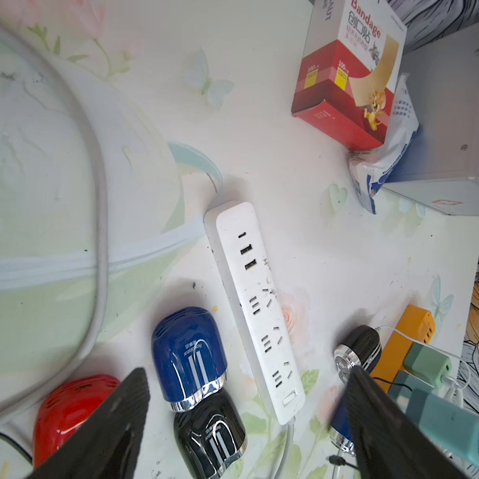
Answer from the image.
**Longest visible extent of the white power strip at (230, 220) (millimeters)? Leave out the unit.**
225

